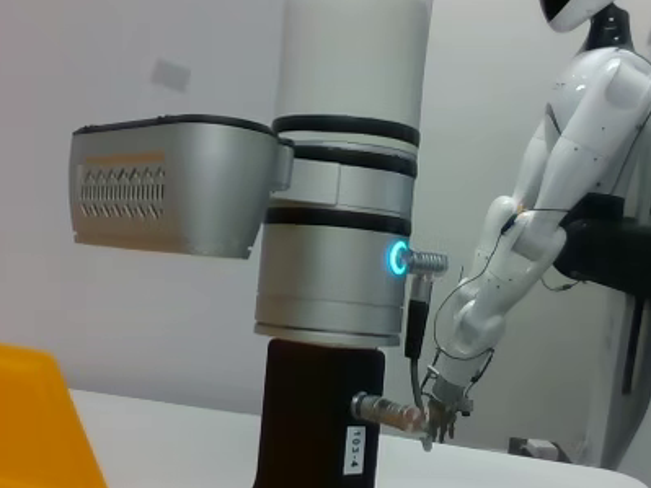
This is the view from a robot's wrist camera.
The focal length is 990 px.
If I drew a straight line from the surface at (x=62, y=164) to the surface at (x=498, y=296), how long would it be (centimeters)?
The real-world distance between the surface at (x=62, y=164) and the surface at (x=498, y=296) is approximately 125.3 centimetres.
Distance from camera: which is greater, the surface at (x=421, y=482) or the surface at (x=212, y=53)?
Of the surface at (x=421, y=482) and the surface at (x=212, y=53), the one sitting further away is the surface at (x=212, y=53).
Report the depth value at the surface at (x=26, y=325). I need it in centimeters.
The depth of the surface at (x=26, y=325) is 85.1 centimetres.
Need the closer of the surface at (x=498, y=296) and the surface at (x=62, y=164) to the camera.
Checking the surface at (x=498, y=296) against the surface at (x=62, y=164), the one with less depth is the surface at (x=62, y=164).
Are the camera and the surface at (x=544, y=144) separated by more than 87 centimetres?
yep
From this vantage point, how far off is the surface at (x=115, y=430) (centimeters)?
The surface at (x=115, y=430) appears at a camera distance of 71.8 centimetres.
